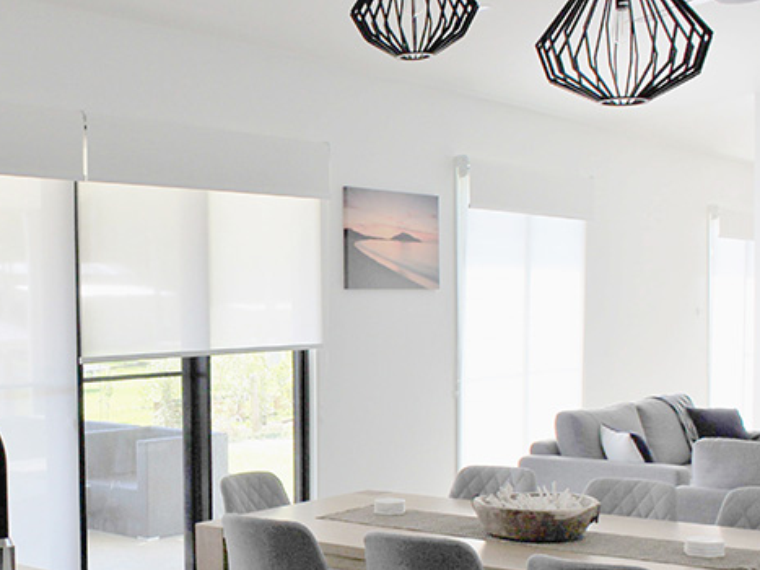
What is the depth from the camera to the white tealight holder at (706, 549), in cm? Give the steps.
Edge pixels: (682, 547), (725, 548)
Actual span across the view ≈ 12.9 cm
Apparent span = √((725 - 682)² + (548 - 547)²) = 43 px
Focal length ≈ 1110 px
Depth = focal length × actual span / apparent span = 1110 × 12.9 / 43 = 333.0 cm
